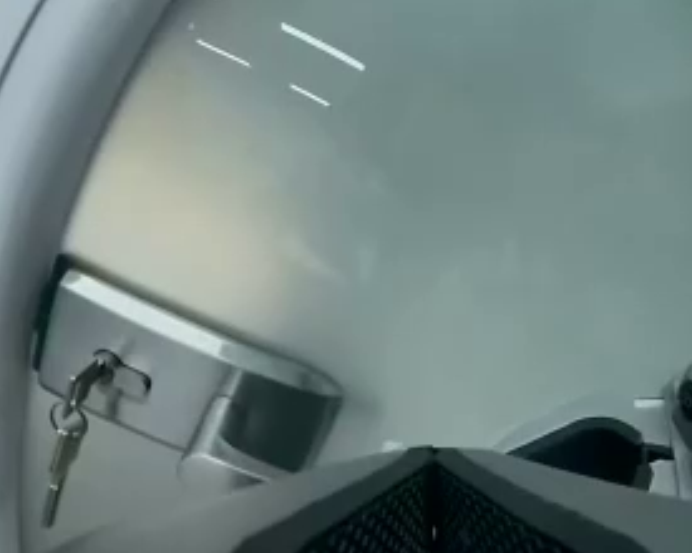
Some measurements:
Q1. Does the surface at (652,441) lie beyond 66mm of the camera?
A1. yes

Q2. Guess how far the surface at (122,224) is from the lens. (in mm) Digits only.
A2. 204

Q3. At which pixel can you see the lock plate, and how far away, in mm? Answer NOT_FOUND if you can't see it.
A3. (195,398), 219mm

